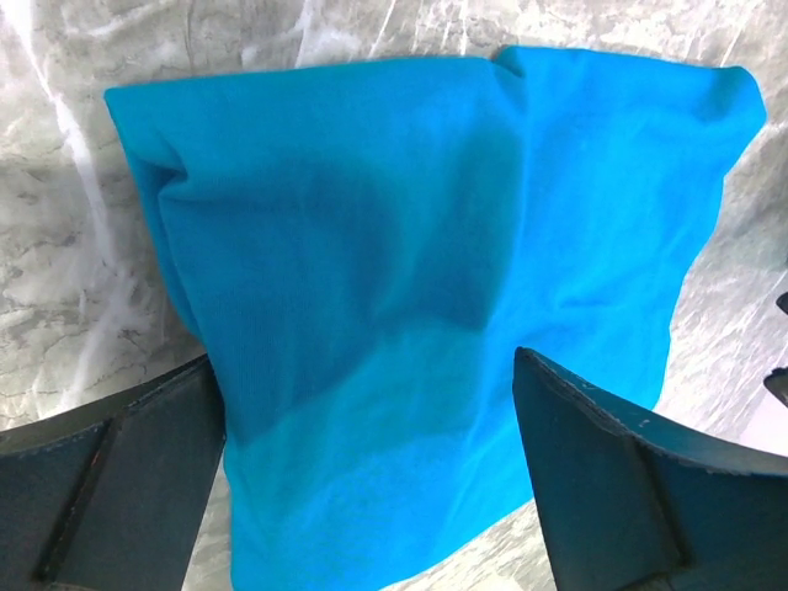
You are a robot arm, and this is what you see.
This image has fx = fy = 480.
Is the blue cloth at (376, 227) less than 0.02 m from where the fingers end? True or false?
Answer:
False.
